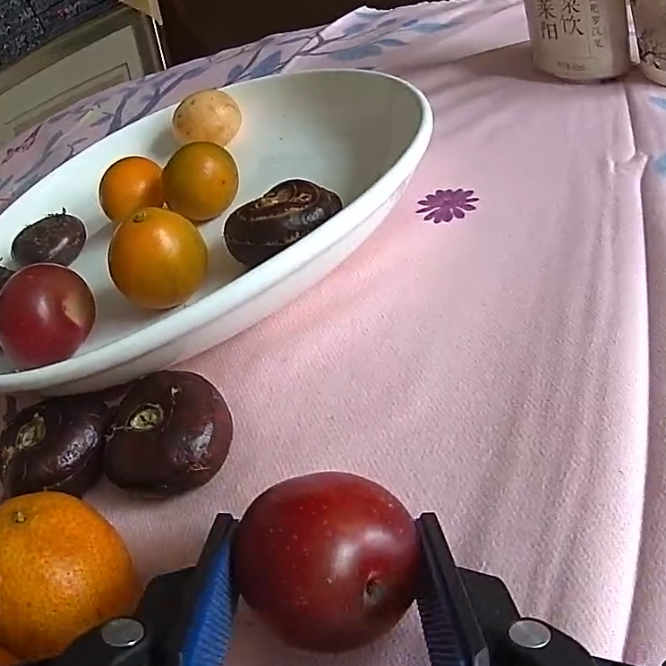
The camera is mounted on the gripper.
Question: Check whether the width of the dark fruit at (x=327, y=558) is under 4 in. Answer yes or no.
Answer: Yes.

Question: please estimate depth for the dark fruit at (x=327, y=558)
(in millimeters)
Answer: About 98 mm.

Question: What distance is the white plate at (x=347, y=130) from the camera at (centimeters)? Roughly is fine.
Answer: About 26 cm.

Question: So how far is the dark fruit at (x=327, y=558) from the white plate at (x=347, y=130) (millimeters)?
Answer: About 234 mm.

